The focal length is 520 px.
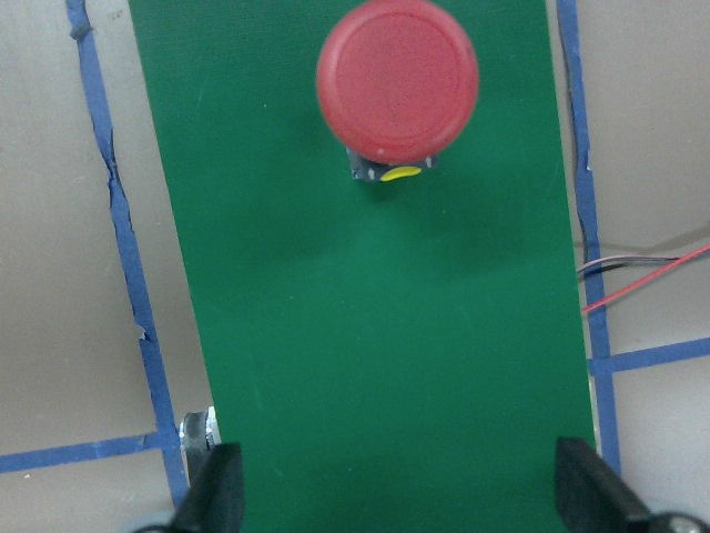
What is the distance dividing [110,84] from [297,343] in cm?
16.6

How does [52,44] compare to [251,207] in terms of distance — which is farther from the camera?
[52,44]

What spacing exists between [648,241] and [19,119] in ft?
1.080

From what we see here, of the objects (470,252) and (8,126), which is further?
(8,126)

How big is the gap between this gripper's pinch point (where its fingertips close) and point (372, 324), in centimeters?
5.4

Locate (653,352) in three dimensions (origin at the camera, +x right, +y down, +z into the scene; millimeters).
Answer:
(162, 47, 281)

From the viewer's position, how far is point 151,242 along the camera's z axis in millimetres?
267

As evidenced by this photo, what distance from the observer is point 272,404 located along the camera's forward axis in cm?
20.3

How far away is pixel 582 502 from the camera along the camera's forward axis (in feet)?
0.418

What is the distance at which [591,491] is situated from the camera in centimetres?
12.2

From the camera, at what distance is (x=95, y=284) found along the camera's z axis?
0.881ft

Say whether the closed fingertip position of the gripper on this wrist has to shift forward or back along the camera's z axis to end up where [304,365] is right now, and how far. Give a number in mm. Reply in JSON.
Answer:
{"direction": "forward", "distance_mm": 42}

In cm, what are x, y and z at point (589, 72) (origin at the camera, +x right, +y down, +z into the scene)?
(11.8, -9.8, 26.1)

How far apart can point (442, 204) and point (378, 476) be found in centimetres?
11.2

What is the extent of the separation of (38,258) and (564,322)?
0.838 feet

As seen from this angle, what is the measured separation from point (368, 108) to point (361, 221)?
6.3cm

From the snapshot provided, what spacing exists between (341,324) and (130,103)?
0.524 feet

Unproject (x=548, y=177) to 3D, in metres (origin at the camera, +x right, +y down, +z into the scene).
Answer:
(0.072, -0.034, 0.195)

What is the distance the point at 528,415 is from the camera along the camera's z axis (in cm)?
20.7

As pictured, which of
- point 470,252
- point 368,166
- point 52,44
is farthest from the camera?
point 52,44

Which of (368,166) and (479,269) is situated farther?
(479,269)

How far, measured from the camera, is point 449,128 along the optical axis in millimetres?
139

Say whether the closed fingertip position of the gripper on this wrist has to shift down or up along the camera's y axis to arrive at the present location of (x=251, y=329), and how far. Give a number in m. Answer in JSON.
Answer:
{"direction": "up", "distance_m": 0.034}

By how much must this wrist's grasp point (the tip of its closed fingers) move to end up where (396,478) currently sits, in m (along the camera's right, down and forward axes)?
(0.004, 0.028, 0.049)

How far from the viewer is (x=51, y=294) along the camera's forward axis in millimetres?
269

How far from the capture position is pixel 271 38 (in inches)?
7.31

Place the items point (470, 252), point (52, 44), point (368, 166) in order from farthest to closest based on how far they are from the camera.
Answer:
point (52, 44)
point (470, 252)
point (368, 166)
